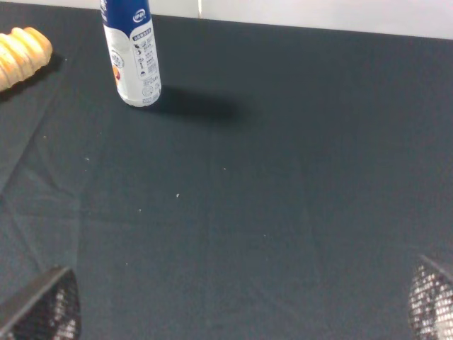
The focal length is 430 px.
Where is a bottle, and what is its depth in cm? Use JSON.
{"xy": [126, 18], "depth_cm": 42.7}
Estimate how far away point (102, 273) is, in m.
0.38
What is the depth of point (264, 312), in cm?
37.0
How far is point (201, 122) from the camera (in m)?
0.51
